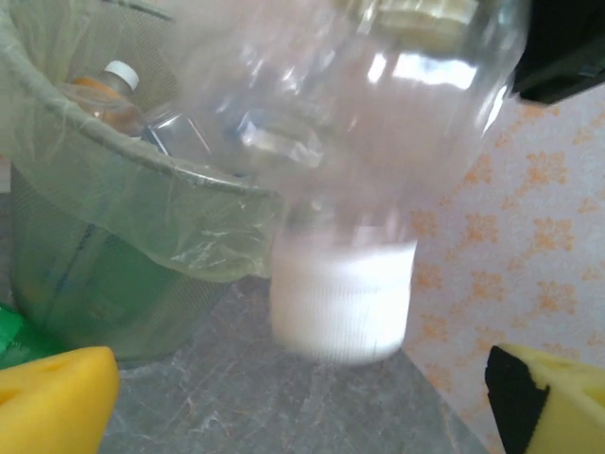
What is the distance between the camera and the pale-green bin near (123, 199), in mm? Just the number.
217
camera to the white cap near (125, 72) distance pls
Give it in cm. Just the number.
35.9
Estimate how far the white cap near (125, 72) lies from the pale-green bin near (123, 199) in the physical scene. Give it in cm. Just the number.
20.6
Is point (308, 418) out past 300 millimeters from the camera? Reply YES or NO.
YES.
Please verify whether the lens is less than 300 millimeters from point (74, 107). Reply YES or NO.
YES.
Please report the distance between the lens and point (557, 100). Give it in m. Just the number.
0.117
